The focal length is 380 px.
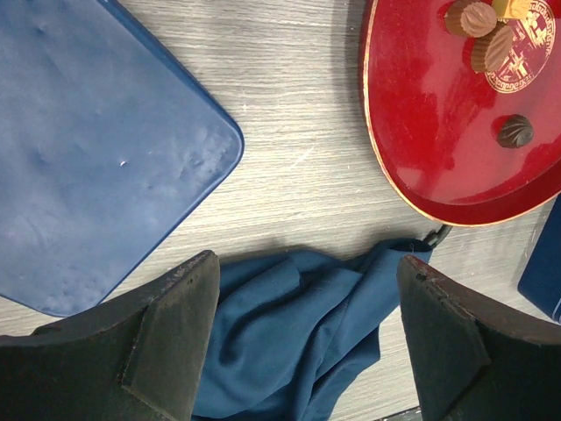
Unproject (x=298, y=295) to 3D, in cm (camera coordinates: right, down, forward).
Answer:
(1.5, 6.8, 30.6)

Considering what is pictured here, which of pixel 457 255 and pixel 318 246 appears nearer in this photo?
pixel 318 246

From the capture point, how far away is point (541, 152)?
0.35 m

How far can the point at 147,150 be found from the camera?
9.44 inches

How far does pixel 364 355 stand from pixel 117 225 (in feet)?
0.82

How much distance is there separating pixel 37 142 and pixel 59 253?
0.237 feet

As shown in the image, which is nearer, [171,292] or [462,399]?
[462,399]

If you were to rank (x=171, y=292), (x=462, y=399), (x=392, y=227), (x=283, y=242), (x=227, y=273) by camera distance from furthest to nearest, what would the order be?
(x=392, y=227) → (x=283, y=242) → (x=227, y=273) → (x=171, y=292) → (x=462, y=399)

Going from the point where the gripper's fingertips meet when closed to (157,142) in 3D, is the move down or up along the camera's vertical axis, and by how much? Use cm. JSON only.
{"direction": "up", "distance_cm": 6.0}

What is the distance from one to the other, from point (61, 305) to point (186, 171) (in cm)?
12.7

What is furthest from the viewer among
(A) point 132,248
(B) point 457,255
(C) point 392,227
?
(B) point 457,255

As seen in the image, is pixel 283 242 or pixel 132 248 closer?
pixel 132 248

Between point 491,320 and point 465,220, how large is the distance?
11.14 inches

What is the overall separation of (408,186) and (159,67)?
21.1cm

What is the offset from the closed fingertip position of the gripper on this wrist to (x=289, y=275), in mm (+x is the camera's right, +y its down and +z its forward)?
(-3, 32, 145)

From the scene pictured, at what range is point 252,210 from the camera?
0.949 ft

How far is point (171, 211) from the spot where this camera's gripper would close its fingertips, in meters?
0.14

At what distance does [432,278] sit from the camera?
108mm

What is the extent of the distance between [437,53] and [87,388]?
29.3 centimetres

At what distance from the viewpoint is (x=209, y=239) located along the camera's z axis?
0.29 metres

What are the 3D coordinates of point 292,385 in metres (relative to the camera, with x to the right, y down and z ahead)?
(0.011, 0.156, 0.336)

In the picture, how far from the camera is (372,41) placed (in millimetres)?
252

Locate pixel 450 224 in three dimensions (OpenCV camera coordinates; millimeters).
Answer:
(150, 13, 320)

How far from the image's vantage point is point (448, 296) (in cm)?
9.4

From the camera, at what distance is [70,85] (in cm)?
21.3

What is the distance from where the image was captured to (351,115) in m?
0.28

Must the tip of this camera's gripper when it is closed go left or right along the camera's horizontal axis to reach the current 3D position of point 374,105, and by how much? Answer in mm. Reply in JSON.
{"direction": "right", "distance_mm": 59}
